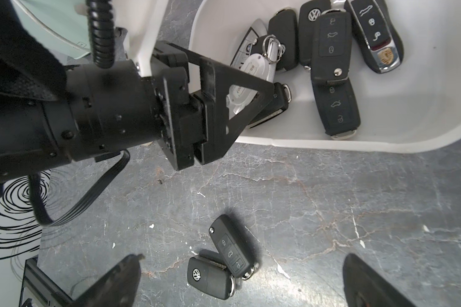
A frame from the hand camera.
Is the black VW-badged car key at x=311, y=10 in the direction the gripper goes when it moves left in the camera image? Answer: no
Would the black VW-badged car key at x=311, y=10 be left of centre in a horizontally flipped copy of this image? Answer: yes
